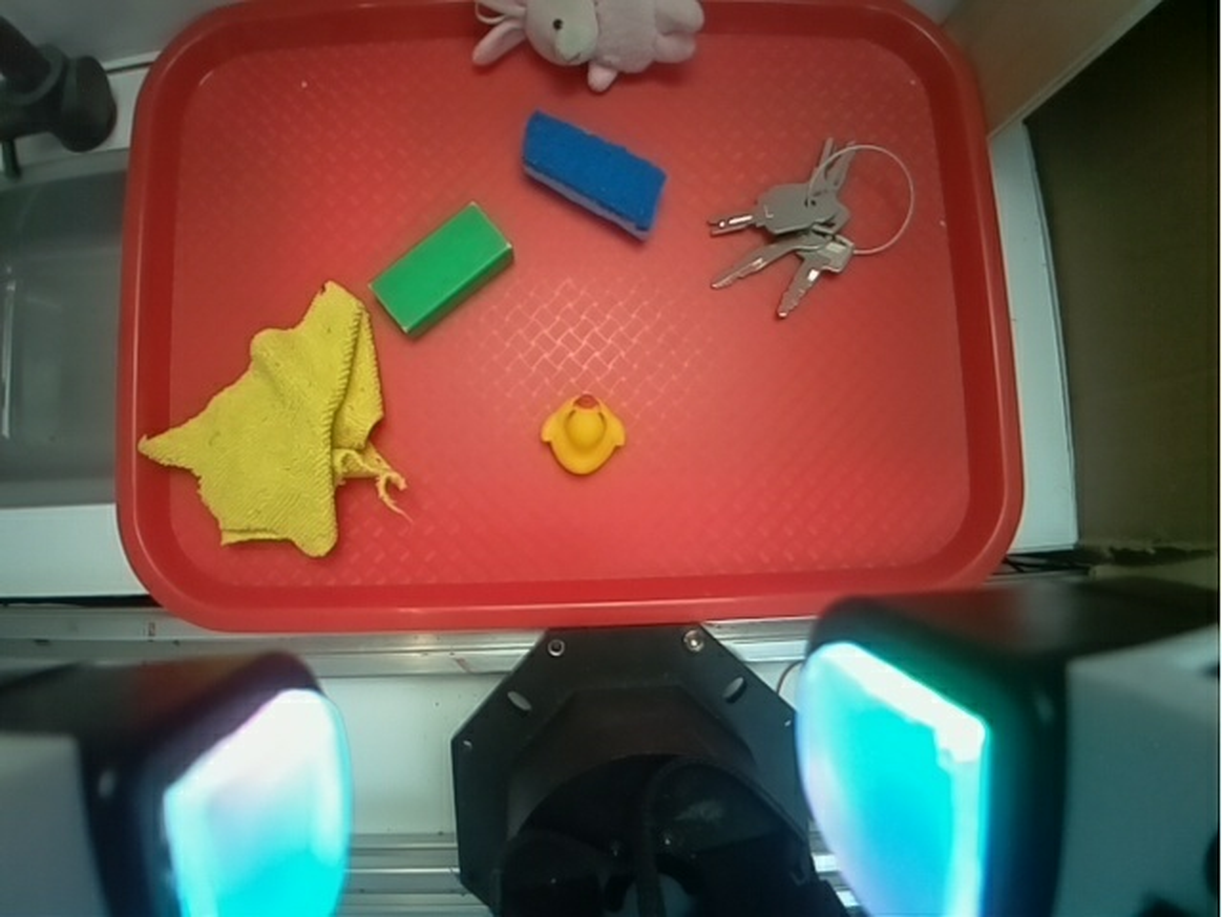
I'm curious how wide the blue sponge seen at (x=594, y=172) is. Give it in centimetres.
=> approximately 3.1 centimetres
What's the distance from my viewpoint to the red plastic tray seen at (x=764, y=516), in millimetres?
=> approximately 278 millimetres
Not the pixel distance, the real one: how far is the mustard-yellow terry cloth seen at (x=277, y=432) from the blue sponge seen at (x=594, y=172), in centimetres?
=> approximately 17.5 centimetres
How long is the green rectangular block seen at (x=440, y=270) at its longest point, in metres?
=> approximately 0.060 metres
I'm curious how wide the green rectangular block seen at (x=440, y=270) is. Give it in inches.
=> approximately 1.2 inches
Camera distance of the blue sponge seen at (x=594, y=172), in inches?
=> approximately 10.8 inches
